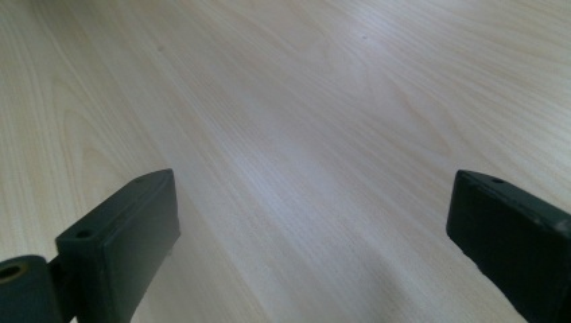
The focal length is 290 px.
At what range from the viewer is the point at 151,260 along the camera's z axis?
2.93 inches

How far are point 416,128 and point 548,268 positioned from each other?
0.123 meters

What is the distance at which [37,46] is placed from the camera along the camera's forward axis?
0.243 m

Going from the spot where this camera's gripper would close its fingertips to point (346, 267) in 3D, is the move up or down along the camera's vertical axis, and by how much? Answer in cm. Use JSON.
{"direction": "down", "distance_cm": 4.4}

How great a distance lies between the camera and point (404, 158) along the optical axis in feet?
0.550

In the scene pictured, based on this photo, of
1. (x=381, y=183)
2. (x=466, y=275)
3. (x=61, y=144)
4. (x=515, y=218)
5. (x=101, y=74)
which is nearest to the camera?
(x=515, y=218)

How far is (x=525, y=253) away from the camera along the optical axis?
0.070m

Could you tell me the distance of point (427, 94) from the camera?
19.1cm

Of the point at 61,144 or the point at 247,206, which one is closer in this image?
the point at 247,206

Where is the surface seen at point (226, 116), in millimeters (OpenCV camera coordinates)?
(-38, -29, 191)

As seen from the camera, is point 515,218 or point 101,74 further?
point 101,74

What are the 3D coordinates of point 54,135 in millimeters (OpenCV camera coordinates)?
(-153, -17, 192)

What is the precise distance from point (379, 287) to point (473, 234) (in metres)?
0.061

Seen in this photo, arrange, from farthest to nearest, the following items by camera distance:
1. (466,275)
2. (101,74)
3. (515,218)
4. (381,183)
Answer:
(101,74) > (381,183) > (466,275) > (515,218)

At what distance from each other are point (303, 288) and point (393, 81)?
0.146 metres

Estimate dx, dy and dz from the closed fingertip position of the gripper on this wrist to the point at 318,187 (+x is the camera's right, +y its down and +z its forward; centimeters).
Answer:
(1.0, 0.8, 4.9)

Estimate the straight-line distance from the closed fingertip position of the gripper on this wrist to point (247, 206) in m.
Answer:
0.057

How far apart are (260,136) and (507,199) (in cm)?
13.1

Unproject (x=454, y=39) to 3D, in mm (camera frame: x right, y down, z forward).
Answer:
(127, -91, 217)

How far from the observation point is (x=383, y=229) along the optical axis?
148 mm

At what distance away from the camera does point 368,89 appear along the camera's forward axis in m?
0.197

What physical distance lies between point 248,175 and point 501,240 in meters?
0.121

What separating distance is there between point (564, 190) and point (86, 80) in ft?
1.023

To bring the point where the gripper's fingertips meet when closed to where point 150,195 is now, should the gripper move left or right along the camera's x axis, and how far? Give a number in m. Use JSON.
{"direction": "left", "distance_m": 0.043}

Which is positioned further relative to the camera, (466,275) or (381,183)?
(381,183)

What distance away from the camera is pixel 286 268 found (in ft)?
0.461

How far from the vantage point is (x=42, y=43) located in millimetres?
244
